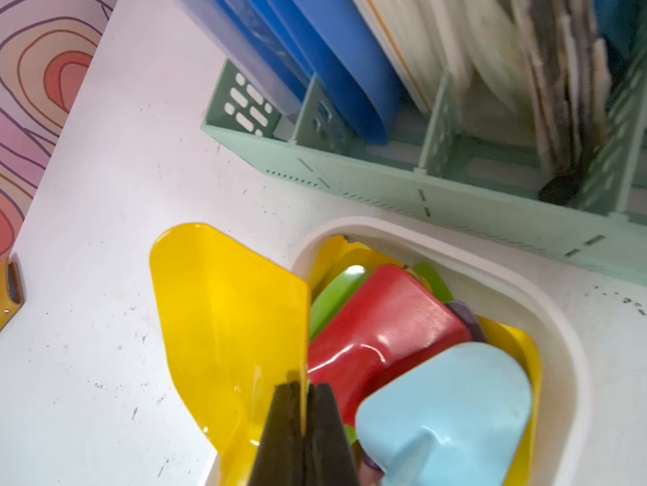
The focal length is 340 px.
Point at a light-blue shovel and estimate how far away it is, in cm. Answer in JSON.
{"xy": [441, 424], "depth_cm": 17.7}
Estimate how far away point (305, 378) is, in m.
0.091
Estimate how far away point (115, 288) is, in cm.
37.7
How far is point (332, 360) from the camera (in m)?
0.206
